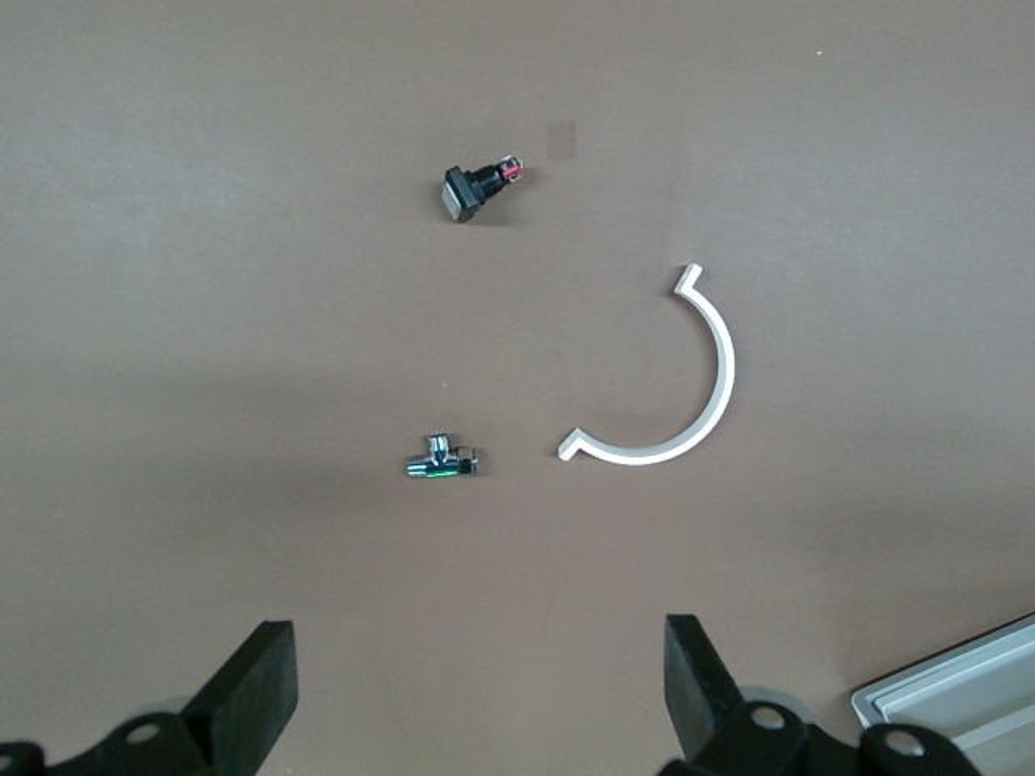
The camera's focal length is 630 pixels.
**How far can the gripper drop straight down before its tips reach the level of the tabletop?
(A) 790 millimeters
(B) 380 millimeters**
B

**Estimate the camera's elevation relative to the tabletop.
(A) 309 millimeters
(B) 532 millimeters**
B

